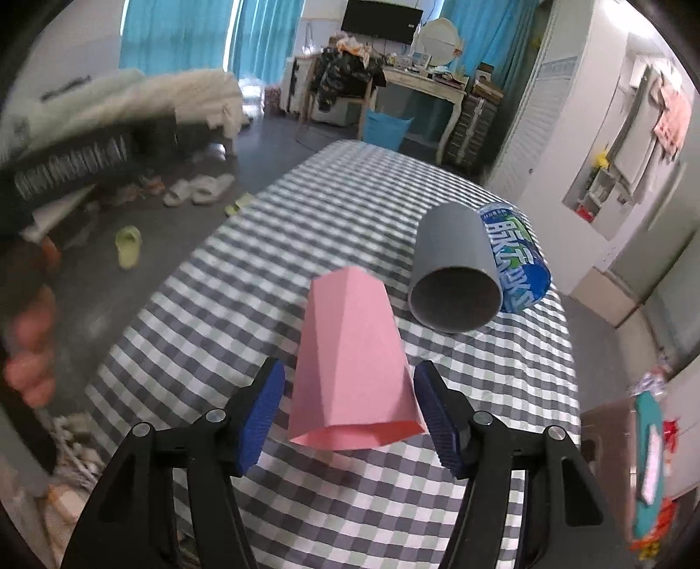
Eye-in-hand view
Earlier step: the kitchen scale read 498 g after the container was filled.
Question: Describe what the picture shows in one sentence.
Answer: A black gripper with its jaws on either side of a pink faceted cup is over a table with a black-and-white checkered cloth, where a grey cylinder and a blue can also lie, in a cluttered room with teal curtains.

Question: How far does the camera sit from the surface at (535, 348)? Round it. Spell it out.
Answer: Twenty-one centimetres.

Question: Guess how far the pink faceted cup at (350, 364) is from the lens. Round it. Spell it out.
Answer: Eleven centimetres.

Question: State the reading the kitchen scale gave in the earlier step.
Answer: 498 g

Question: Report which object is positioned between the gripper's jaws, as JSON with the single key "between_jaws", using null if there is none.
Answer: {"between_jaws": "pink faceted cup"}

